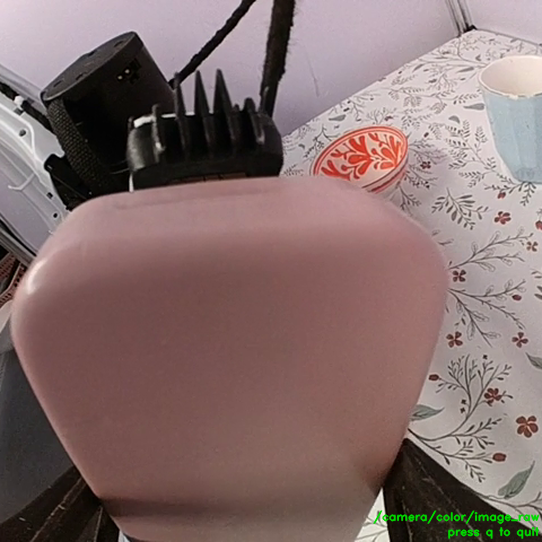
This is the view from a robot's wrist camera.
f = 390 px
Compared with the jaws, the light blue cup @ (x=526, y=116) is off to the right.
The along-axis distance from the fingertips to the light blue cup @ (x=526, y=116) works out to 8.4 inches.
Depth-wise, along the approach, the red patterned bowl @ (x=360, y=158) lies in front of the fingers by 15.3 inches.
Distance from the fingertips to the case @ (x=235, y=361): 2.1 inches.
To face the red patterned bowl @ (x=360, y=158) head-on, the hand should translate 5.4 inches to the right and 0.8 inches up.
